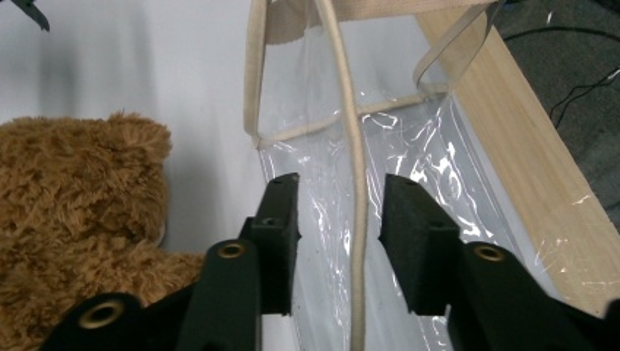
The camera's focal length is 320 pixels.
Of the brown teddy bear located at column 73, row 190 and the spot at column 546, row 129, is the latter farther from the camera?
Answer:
Yes.
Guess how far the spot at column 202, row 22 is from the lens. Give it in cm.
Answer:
About 37.0 cm.
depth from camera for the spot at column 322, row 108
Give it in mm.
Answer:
About 321 mm.
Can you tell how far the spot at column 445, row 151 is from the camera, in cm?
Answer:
About 29.8 cm.
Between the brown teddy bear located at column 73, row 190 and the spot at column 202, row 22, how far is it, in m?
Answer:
About 0.256 m.
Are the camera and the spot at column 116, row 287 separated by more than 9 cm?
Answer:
Yes.
